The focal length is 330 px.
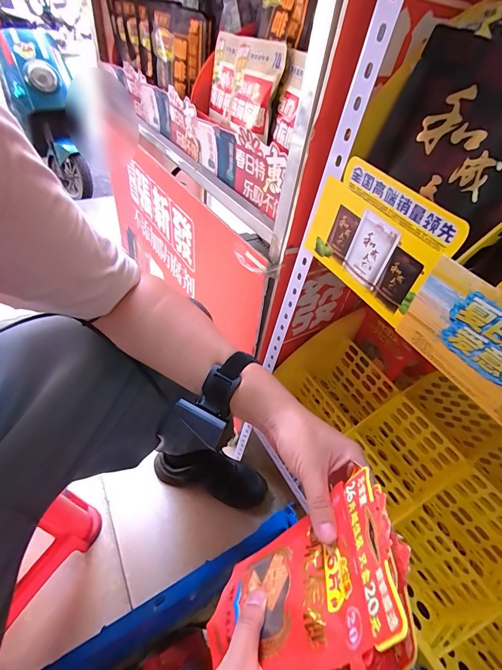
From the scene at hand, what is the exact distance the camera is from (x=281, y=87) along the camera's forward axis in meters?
0.436

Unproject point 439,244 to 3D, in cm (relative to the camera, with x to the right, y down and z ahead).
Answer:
(15.6, -7.5, 27.4)

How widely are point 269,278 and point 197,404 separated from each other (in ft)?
0.720

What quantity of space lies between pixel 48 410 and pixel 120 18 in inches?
33.38

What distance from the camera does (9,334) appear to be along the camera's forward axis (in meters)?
0.428

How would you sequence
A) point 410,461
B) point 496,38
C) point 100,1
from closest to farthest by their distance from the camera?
1. point 496,38
2. point 410,461
3. point 100,1

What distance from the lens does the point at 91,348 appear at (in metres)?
0.411

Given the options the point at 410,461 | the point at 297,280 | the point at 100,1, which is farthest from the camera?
the point at 100,1

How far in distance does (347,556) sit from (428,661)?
1.286ft

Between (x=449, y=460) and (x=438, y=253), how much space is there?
0.463 m

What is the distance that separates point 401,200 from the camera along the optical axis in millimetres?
290

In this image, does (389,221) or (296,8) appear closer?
(389,221)

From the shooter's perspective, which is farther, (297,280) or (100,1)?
(100,1)

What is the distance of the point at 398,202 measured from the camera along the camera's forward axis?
0.294 meters

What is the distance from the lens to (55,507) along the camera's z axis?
63.7 centimetres

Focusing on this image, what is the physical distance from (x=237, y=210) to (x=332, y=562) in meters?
0.470

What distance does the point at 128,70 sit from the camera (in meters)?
0.762

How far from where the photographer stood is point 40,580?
609 mm

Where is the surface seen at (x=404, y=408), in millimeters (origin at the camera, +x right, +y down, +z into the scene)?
(293, 140, 631)

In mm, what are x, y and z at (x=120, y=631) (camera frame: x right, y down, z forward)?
(-153, 348, 388)

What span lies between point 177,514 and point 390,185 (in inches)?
32.43

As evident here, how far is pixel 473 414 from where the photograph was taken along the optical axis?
2.037ft
